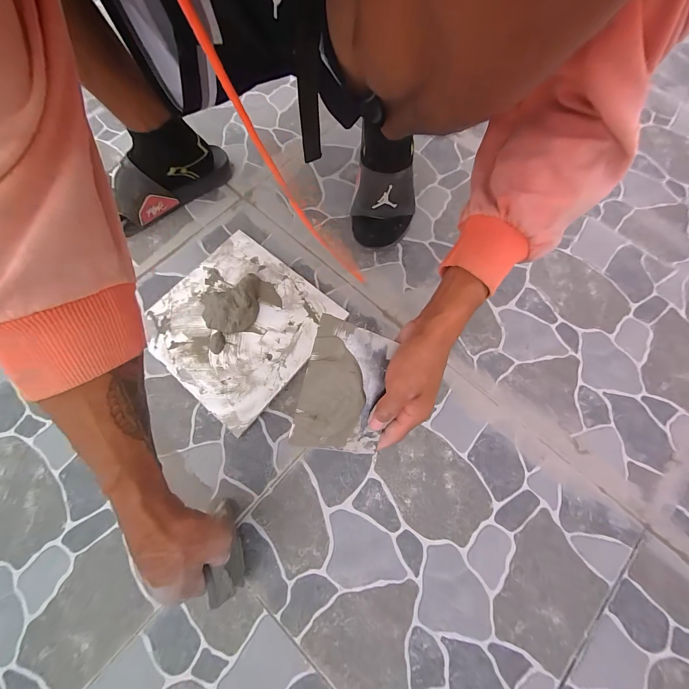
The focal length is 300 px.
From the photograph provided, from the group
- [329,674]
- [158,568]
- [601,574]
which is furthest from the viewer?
[601,574]

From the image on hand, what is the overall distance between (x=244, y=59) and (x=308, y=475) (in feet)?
1.707

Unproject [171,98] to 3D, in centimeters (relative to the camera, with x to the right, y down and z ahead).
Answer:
(-23.4, -33.2, 40.5)

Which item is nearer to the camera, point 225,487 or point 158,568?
point 158,568

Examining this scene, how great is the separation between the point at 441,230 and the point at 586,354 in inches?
12.15

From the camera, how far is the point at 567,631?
365mm

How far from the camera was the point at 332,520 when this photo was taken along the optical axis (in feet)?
1.308

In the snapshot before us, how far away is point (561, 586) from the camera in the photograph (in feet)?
1.247

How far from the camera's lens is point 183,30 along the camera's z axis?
306 millimetres

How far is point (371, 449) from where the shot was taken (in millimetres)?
321

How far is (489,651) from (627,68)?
1.859ft

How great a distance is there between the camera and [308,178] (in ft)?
1.834

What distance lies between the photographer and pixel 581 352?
47.1 centimetres

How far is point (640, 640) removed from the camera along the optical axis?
364mm

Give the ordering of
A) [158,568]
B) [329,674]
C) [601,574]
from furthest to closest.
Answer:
[601,574]
[329,674]
[158,568]

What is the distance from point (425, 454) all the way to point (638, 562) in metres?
0.292

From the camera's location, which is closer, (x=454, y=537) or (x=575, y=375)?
(x=454, y=537)

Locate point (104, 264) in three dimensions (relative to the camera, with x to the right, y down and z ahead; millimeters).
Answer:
(-159, -53, 199)

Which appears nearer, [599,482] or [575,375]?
[599,482]

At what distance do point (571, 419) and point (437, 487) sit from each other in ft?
0.735

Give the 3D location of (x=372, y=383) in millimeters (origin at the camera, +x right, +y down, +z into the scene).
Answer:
(29, 41, 315)

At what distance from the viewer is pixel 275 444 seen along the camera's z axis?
16.87 inches

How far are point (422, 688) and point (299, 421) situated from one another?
1.142 ft
